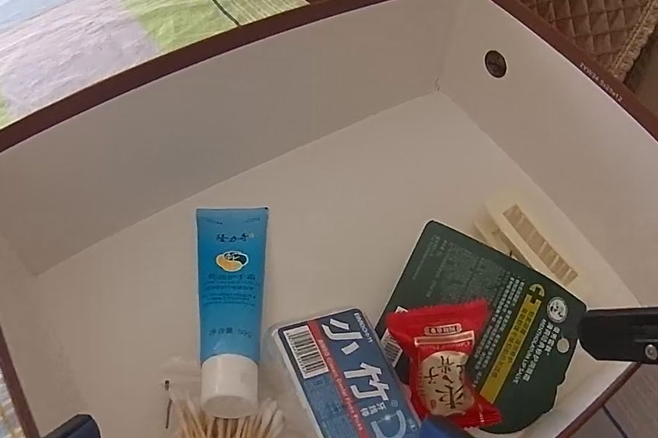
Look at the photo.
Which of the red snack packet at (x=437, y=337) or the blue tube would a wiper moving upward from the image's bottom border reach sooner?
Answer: the red snack packet
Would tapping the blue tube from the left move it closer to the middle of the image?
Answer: yes
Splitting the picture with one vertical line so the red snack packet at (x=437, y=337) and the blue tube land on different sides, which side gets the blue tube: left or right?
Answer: left
